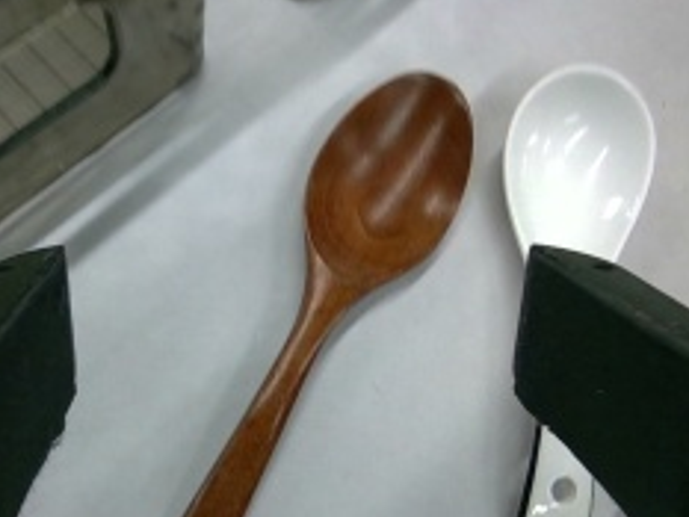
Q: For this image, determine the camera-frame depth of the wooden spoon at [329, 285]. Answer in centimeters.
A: 17.1cm
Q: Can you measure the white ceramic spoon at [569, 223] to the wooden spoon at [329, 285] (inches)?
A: 2.8in
